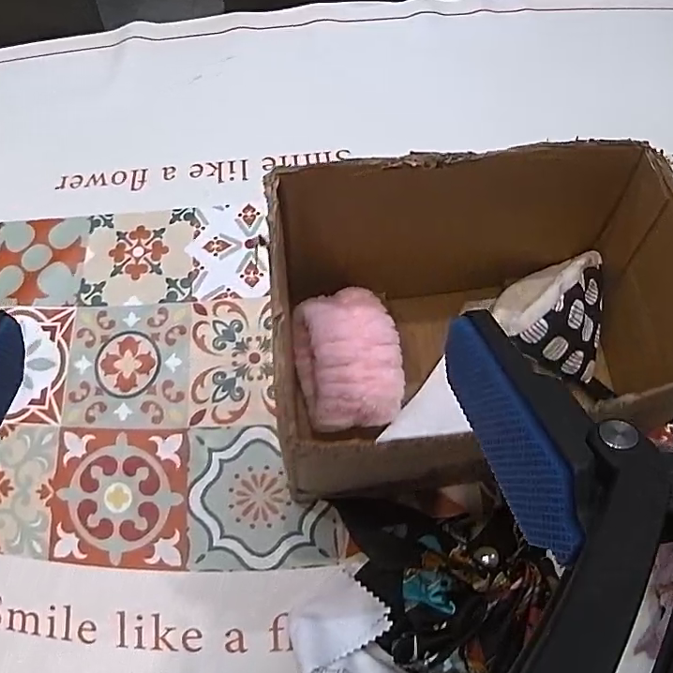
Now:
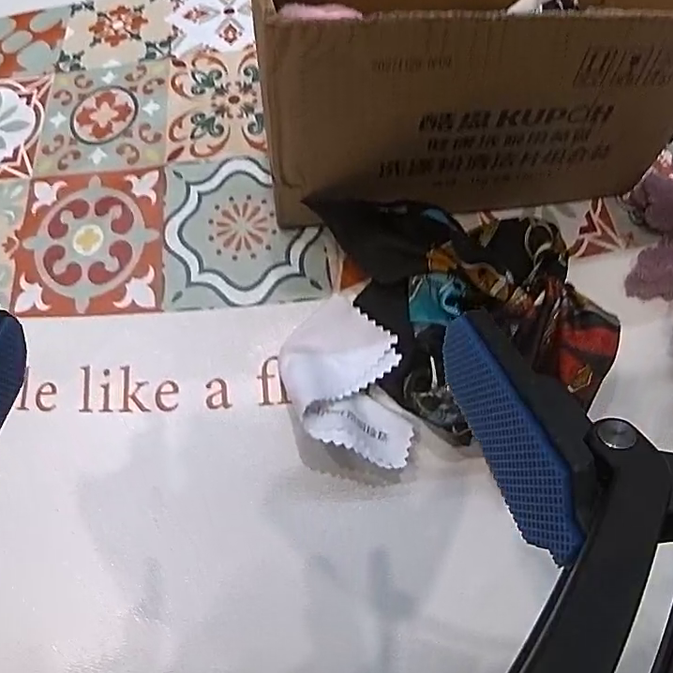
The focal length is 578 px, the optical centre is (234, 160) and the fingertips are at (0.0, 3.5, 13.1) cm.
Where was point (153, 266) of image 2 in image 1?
[178, 529]
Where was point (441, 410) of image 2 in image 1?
out of view
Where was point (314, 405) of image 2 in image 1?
[316, 669]
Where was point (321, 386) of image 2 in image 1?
[322, 647]
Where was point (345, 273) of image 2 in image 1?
[350, 543]
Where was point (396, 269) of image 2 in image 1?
[394, 559]
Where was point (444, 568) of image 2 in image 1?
out of view
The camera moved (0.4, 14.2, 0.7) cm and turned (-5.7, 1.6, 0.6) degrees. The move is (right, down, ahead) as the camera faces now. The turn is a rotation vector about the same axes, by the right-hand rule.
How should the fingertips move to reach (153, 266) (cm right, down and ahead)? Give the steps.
Match in image 1: (178, 529)
Lens distortion: too large to triangulate
Depth by eye ≈ 32.5 cm
Right of the camera = (x − centre x) × depth ÷ focal length = (153 − 234) × 32.5 ÷ 578 = -4.6 cm
Down from the camera = (y − centre y) × depth ÷ focal length = (266 − 160) × 32.5 ÷ 578 = 6.0 cm
Offset = (right, down, depth) − fingertips = (-4.6, 6.0, 32.5) − (0.0, 3.5, 13.1) = (-4.6, 2.5, 19.4) cm
Between the fingers? no
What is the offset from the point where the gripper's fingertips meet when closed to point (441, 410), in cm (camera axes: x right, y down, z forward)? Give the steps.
Match in image 1: out of view, so can't triangulate
Depth by eye ≈ 22.3 cm
Right of the camera ≈ 9.0 cm
Down from the camera ≈ 10.9 cm
Offset = (right, down, depth) − fingertips = (9.0, 10.9, 22.3) − (0.0, 3.5, 13.1) = (9.0, 7.4, 9.2) cm
Between the fingers? no
